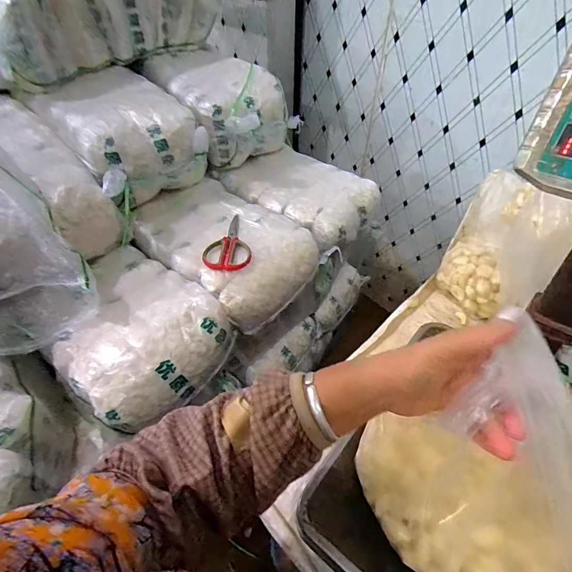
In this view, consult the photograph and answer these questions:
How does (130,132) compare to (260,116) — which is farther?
(260,116)

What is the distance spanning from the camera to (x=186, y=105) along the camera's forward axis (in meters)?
0.877

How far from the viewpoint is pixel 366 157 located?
4.428 feet

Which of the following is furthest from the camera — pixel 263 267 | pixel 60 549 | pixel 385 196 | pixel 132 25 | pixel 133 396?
pixel 385 196

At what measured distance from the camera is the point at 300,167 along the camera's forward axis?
100.9 centimetres

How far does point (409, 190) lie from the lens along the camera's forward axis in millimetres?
1305

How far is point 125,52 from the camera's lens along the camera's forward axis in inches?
37.16

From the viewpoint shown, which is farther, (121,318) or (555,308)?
(121,318)

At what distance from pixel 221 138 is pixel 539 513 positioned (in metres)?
0.904

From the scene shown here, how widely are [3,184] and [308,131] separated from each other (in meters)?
1.123

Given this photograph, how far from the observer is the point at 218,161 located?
959mm

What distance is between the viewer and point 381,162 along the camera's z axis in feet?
4.341

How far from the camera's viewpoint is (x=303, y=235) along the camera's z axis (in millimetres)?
825

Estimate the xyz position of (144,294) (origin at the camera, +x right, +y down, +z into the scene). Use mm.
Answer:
(-276, 16, 729)

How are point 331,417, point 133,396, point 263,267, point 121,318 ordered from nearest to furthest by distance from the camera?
point 331,417
point 133,396
point 121,318
point 263,267

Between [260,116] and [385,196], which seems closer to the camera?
[260,116]

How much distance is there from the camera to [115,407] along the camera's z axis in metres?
0.605

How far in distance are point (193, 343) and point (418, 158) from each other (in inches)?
37.76

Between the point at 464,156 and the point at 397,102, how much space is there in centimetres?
26.8

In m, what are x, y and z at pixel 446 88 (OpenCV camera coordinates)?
(0.446, -0.550, 1.039)

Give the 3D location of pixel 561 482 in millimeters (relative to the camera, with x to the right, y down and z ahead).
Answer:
(221, 157, 298)

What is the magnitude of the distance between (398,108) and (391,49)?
16.2cm

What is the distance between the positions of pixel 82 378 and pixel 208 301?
243mm
